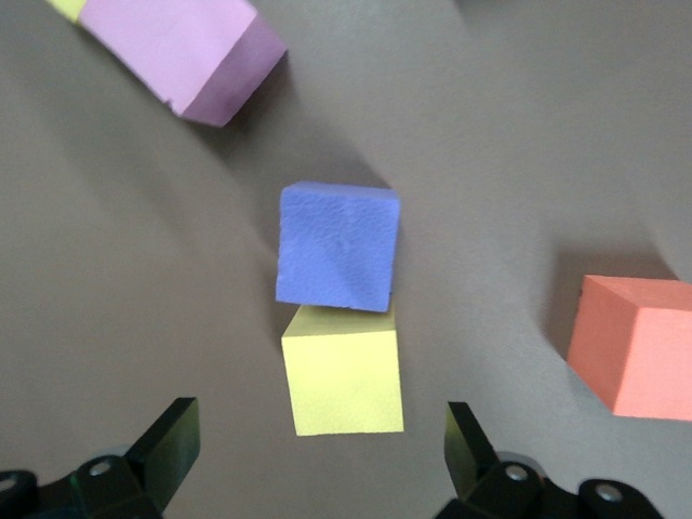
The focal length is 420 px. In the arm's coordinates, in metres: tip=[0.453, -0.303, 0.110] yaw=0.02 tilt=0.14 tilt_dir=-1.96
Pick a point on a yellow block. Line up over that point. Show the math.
Yellow block: pixel (340, 351)
Where the gripper would land: (335, 358)
Gap right in the image ≈ 0.003 m
Gap up in the image ≈ 0.004 m
Image right, in the arm's axes = (cos(yaw), sin(yaw)) = (cos(0.02), sin(0.02)) = (1.000, 0.020)
Image up, in the arm's axes = (-sin(yaw), cos(yaw)) = (-0.020, 1.000)
Move = gap right × image right + gap up × image up = 0.003 × (1.000, 0.020) + 0.004 × (-0.020, 1.000) = (0.003, 0.004) m
New position = tip + move = (0.453, -0.303) + (0.003, 0.004) = (0.456, -0.299) m
Distance to move = √(0.003² + 0.004²) = 0.005 m
Lined up to begin with (within 0.02 m)? 0.005 < 0.02, so yes
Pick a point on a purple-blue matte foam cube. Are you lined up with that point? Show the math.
Purple-blue matte foam cube: pixel (337, 245)
Where the gripper would land: (335, 358)
Gap right in the image ≈ 0.003 m
Gap up in the image ≈ 0.060 m
Image right, in the arm's axes = (cos(yaw), sin(yaw)) = (cos(0.02), sin(0.02)) = (1.000, 0.020)
Image up, in the arm's axes = (-sin(yaw), cos(yaw)) = (-0.020, 1.000)
Move = gap right × image right + gap up × image up = 0.003 × (1.000, 0.020) + 0.060 × (-0.020, 1.000) = (0.002, 0.060) m
New position = tip + move = (0.453, -0.303) + (0.002, 0.060) = (0.455, -0.243) m
Distance to move = √(0.002² + 0.060²) = 0.060 m
Lined up (within 0.02 m)? 0.060 ≥ 0.02, so no
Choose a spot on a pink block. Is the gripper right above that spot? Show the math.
Pink block: pixel (630, 350)
Where the gripper would land: (335, 358)
Gap right in the image ≈ 0.153 m
Gap up in the image ≈ 0.003 m
Image right, in the arm's axes = (cos(yaw), sin(yaw)) = (cos(0.02), sin(0.02)) = (1.000, 0.020)
Image up, in the arm's axes = (-sin(yaw), cos(yaw)) = (-0.020, 1.000)
Move = gap right × image right + gap up × image up = 0.153 × (1.000, 0.020) + 0.003 × (-0.020, 1.000) = (0.153, 0.006) m
New position = tip + move = (0.453, -0.303) + (0.153, 0.006) = (0.606, -0.297) m
Distance to move = √(0.153² + 0.006²) = 0.153 m
Lined up (within 0.02 m)? 0.153 ≥ 0.02, so no
